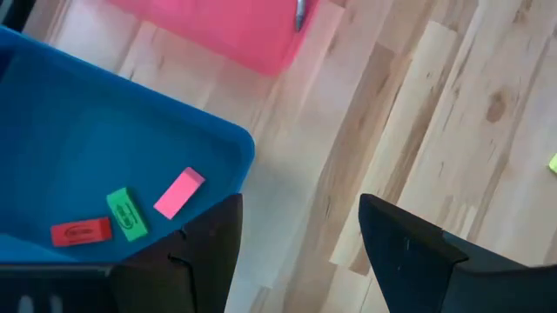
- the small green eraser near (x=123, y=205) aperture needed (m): 0.02
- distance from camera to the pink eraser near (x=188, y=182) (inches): 11
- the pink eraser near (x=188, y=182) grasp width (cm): 2
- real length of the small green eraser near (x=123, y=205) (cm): 5
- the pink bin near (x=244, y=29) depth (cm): 28
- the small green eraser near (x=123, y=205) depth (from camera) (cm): 27
